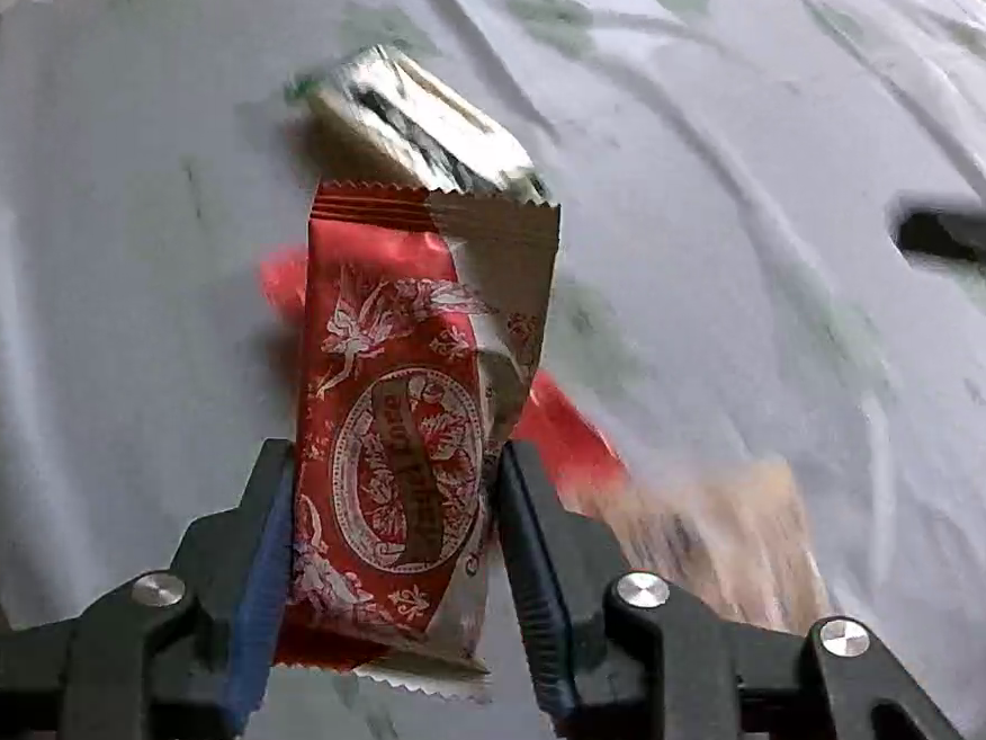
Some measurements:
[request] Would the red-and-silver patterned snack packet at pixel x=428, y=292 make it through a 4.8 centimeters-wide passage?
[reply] yes
